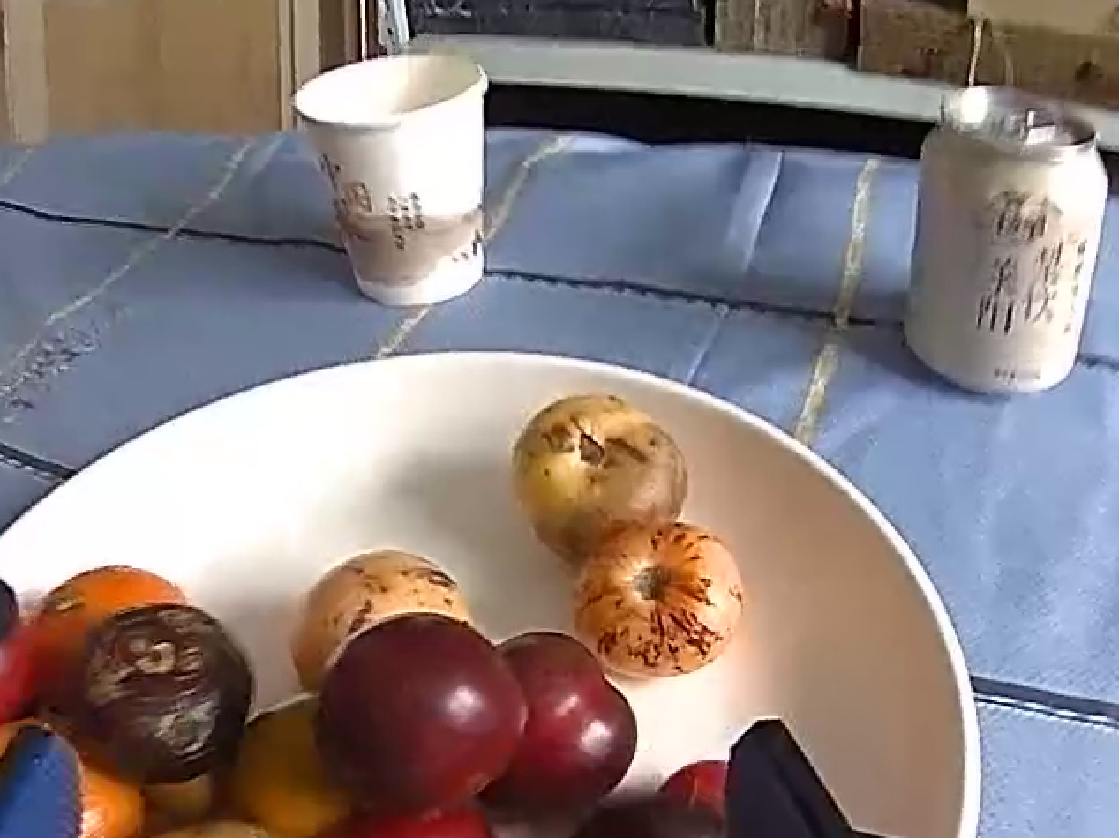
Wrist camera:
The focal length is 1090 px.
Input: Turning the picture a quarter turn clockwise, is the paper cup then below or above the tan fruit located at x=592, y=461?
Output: above
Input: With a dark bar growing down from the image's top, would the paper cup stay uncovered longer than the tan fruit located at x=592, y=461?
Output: no
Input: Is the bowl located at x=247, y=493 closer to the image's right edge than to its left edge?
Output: no
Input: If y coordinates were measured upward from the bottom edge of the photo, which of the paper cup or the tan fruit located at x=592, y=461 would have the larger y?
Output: the paper cup
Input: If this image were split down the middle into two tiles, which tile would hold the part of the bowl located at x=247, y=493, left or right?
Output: left
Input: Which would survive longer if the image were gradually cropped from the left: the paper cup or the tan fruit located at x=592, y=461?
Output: the tan fruit
